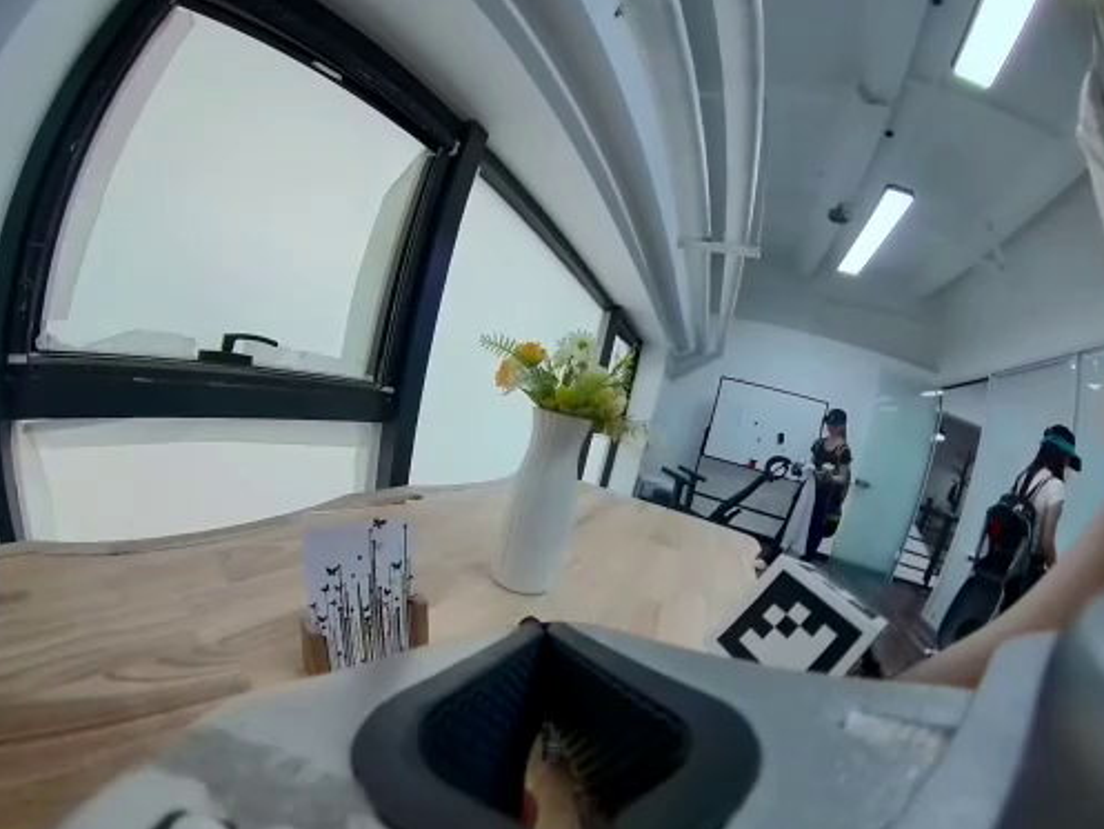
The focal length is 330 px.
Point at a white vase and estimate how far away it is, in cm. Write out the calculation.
Position in the image: (536, 530)
Opposite edges: (521, 591), (565, 416)
Apparent span = √((565 - 521)² + (591 - 416)²) = 180 px
Physical span ≈ 22.3 cm
Depth = focal length × physical span / apparent span = 330 × 22.3 / 180 = 40.9 cm
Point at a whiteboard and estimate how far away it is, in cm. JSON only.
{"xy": [758, 423], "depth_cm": 282.4}
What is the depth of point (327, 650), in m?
0.21
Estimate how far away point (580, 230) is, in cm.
129.8
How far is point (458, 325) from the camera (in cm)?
106.5
